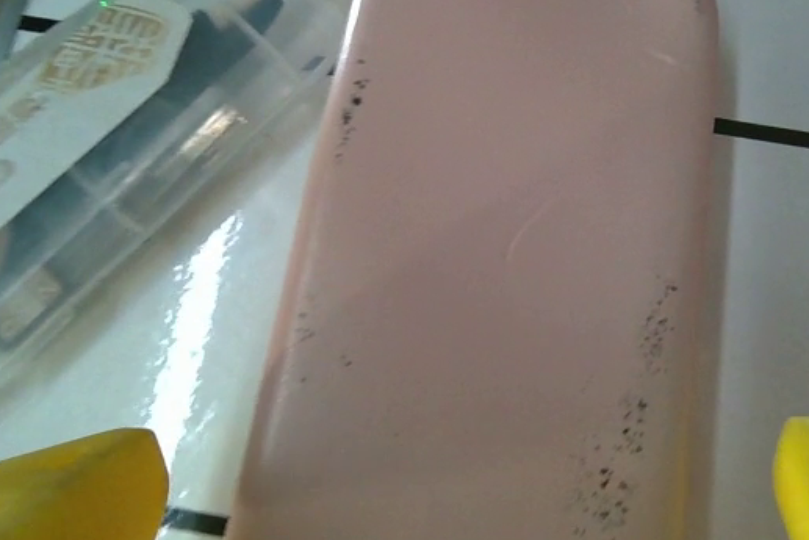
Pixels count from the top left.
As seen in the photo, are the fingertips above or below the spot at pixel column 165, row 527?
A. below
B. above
B. above
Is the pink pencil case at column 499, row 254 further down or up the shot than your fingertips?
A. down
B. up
B. up
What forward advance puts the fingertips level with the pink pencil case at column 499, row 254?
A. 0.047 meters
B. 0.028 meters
B. 0.028 meters
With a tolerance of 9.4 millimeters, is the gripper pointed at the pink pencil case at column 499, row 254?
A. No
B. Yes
A. No
